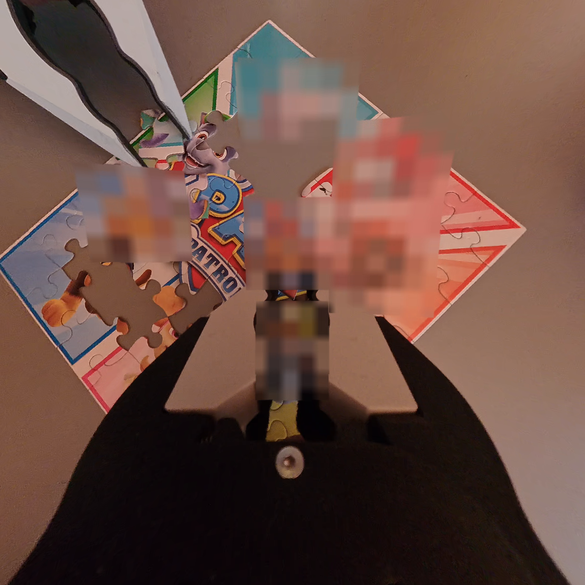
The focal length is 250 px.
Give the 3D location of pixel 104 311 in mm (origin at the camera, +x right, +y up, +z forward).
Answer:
(-124, -13, 161)

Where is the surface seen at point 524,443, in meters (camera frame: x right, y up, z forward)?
(0.127, -0.083, 0.134)

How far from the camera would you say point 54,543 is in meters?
0.042

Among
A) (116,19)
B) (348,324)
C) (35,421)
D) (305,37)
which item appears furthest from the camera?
(305,37)

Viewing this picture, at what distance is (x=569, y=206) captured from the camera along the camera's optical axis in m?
0.150

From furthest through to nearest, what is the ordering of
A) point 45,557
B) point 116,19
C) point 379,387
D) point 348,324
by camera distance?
1. point 116,19
2. point 348,324
3. point 379,387
4. point 45,557

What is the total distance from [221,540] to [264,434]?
0.113 m

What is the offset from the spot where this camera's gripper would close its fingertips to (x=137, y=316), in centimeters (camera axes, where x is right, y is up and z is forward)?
(-10.1, -3.0, 0.7)

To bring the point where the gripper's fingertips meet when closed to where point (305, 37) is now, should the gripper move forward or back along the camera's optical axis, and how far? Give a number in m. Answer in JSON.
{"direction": "forward", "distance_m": 0.028}

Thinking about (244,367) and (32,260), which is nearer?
(244,367)

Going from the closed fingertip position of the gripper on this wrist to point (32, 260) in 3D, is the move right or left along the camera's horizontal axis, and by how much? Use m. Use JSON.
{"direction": "left", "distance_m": 0.180}

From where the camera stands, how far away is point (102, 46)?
19.1 centimetres

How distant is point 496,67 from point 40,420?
0.377m

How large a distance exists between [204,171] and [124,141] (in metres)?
0.049

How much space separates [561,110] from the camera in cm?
15.9

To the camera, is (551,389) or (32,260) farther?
(32,260)

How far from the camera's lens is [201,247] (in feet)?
0.537

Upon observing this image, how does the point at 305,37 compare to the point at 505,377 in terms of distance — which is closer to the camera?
the point at 505,377

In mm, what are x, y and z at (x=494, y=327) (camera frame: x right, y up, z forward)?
(119, -21, 144)

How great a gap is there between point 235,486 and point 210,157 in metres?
0.187

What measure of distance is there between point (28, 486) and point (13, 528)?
0.024 meters

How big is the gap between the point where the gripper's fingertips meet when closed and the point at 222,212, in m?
0.063

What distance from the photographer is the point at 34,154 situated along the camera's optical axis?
18.1cm

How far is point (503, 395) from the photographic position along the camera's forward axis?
0.454ft

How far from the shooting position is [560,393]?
13.7cm

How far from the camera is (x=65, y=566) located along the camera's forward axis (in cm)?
3.7

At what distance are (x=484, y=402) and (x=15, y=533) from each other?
0.932 feet
